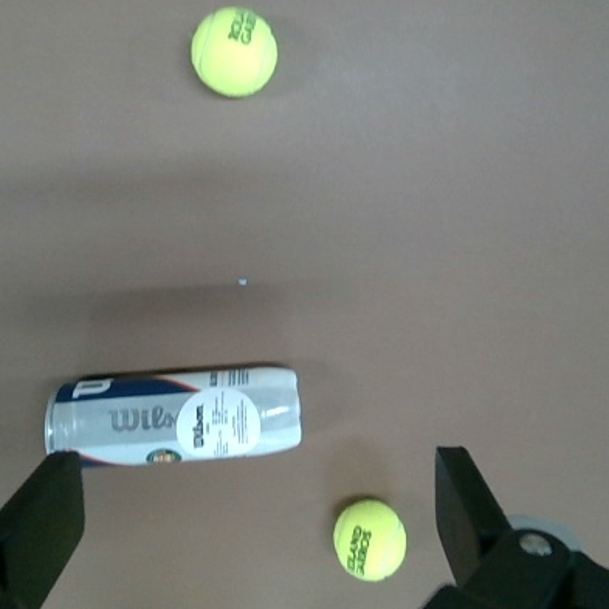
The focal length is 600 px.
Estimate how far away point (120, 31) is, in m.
0.504
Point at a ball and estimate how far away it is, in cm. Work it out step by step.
Position in the image: (236, 51)
Edges: (233, 6), (233, 96)
Apparent span = 96 − 6 = 90 px
Physical span ≈ 6.8 cm
Depth = focal length × physical span ÷ apparent span = 600 × 6.8 ÷ 90 = 45.3 cm
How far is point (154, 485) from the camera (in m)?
0.579
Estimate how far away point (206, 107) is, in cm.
52.0
